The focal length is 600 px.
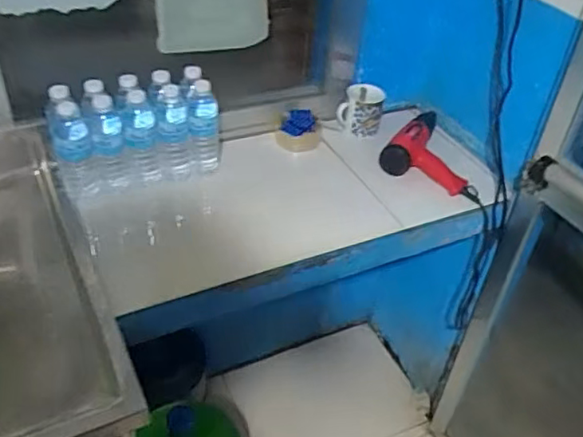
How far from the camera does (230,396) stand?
69.31 inches

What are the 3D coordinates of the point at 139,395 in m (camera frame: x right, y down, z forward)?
(-0.206, 0.241, 0.824)

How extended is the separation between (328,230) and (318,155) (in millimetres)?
169

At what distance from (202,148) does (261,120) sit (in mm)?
187

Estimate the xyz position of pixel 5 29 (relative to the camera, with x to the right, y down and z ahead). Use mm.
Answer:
(-493, -327, 1050)

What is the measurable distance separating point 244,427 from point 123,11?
114.5 cm

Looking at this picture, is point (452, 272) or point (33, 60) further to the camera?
point (452, 272)

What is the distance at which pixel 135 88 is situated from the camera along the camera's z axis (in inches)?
44.93

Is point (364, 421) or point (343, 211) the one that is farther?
point (364, 421)

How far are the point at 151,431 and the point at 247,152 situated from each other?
626 mm

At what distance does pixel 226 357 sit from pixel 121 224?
0.598 m

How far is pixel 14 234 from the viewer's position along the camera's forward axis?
112.3 cm

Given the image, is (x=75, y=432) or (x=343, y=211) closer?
(x=75, y=432)

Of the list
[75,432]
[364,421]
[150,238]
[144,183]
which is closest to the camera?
[75,432]

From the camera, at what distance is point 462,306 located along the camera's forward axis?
1522mm

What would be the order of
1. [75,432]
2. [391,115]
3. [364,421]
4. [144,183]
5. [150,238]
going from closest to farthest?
[75,432], [144,183], [150,238], [391,115], [364,421]

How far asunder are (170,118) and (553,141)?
746mm

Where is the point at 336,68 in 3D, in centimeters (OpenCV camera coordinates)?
(10.8, -36.0, 144.2)

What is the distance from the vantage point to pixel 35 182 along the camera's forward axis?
45.30 inches

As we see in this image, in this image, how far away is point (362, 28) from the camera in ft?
4.527

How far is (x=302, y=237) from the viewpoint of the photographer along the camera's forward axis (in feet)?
4.459

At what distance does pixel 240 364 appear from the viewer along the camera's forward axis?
1822 millimetres

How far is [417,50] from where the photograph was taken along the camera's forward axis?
4.490 feet
